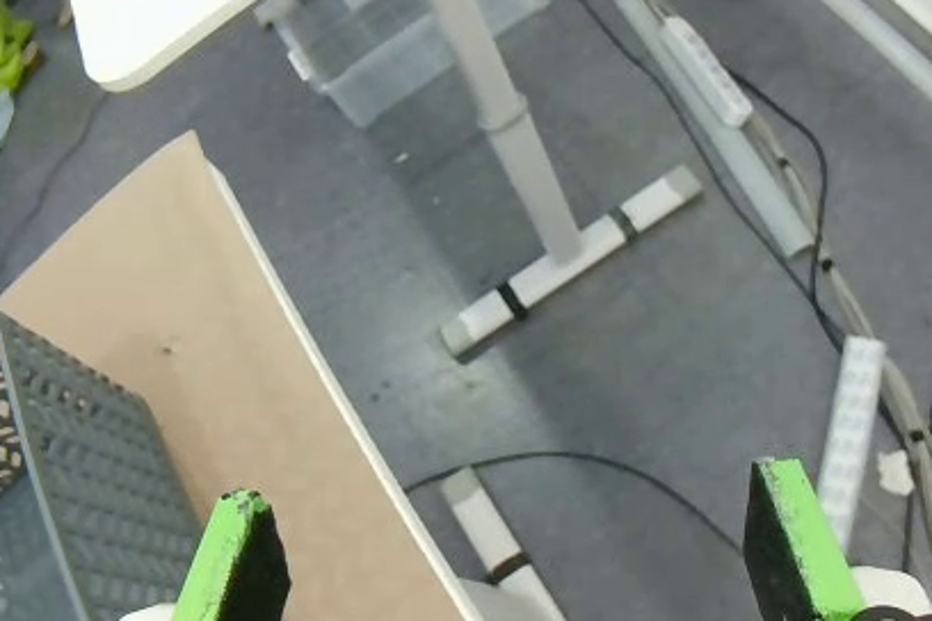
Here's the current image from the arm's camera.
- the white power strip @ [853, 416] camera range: 117.1 centimeters
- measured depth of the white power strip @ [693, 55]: 145.8 centimeters
